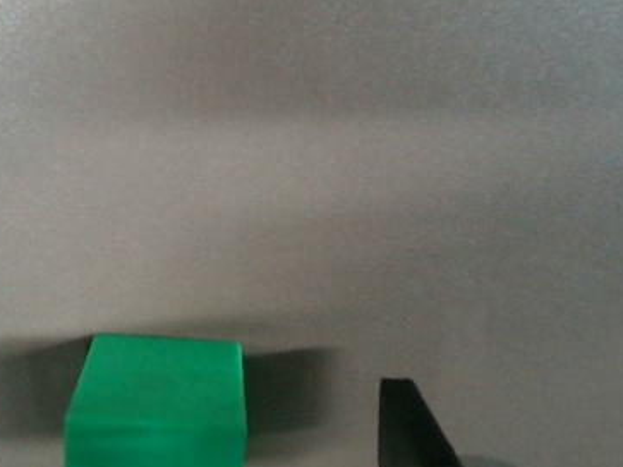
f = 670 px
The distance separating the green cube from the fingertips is 42mm.
